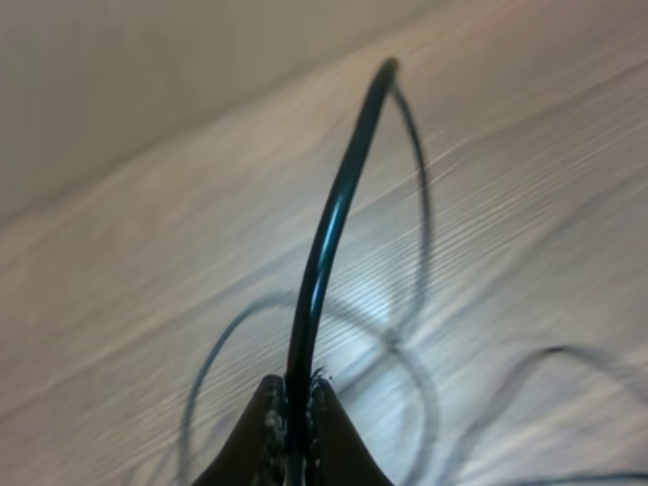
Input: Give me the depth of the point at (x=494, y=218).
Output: 39.7 cm.
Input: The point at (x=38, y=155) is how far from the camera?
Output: 36.1 cm.
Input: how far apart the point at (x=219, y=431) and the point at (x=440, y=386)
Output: 17.7 cm.
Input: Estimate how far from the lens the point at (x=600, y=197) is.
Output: 40.3 cm.
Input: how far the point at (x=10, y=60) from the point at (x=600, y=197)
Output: 48.4 cm.
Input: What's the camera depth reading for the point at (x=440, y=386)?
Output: 34.9 cm.
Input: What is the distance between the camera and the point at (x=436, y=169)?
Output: 41.4 cm.
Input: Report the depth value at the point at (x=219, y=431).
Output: 33.8 cm.
